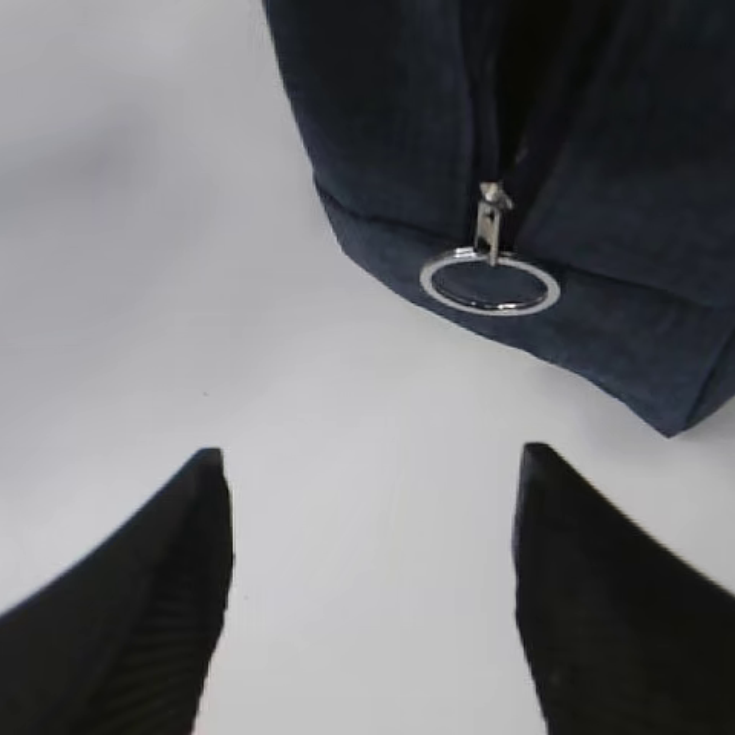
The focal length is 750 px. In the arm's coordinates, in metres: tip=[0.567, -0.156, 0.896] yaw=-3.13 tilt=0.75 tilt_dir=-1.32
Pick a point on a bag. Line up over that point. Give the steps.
Bag: at (613, 184)
Where the gripper would land: (444, 530)
Offset right in the picture ≈ 0.043 m
Offset up in the picture ≈ 0.049 m
Picture right, in the arm's axes = (cos(yaw), sin(yaw)) = (cos(-3.13), sin(-3.13)) = (-1.000, -0.012)
Picture up, in the arm's axes = (-sin(yaw), cos(yaw)) = (0.012, -1.000)
Move = offset right × picture right + offset up × picture up = 0.043 × (-1.000, -0.012) + 0.049 × (0.012, -1.000) = (-0.042, -0.050) m
Goal = tip + move = (0.567, -0.156) + (-0.042, -0.050) = (0.525, -0.206) m
Distance to move = √((-0.042)² + (-0.050)²) = 0.065 m
Already lined up (within 0.02 m)? 0.065 ≥ 0.02, so no
